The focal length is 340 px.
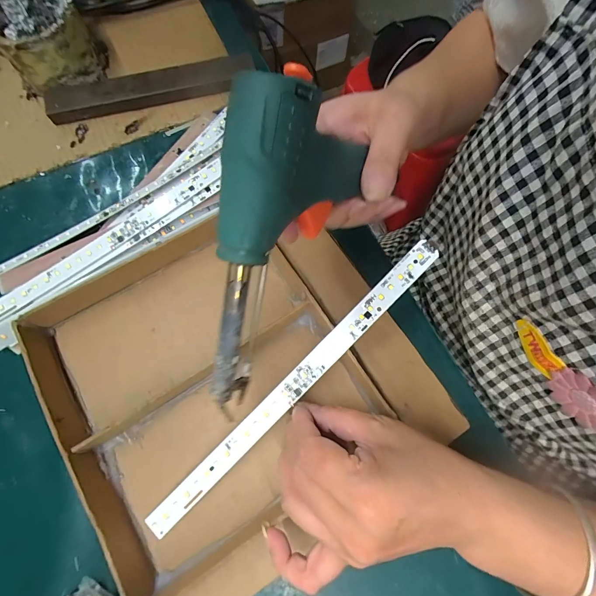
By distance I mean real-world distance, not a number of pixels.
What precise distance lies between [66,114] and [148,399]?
29.1 cm

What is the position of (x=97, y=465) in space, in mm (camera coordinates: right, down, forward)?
(-146, 122, 246)

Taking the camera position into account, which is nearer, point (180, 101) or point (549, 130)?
point (549, 130)

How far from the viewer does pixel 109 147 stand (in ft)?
1.108

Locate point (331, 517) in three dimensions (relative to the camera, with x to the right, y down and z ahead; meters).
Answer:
(0.018, 0.117, 0.180)

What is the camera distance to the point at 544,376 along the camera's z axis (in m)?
0.207

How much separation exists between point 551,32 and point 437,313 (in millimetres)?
196

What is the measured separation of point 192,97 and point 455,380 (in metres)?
0.375

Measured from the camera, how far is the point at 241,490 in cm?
24.9

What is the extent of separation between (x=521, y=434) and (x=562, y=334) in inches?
5.54

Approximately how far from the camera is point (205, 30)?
434 mm

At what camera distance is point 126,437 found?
0.259 meters

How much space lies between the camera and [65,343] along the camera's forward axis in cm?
28.0

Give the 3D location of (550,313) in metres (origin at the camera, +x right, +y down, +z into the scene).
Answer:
(0.136, 0.008, 0.183)

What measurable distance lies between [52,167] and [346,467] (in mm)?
376

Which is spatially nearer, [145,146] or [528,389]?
[528,389]

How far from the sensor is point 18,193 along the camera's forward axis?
0.321 meters

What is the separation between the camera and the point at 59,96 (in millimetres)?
330

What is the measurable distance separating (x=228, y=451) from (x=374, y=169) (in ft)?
0.711

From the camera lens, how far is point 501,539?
0.617ft

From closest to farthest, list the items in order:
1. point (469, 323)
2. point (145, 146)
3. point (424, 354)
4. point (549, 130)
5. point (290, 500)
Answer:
point (549, 130), point (290, 500), point (469, 323), point (424, 354), point (145, 146)

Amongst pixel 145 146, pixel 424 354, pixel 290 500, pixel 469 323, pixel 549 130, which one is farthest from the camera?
pixel 145 146
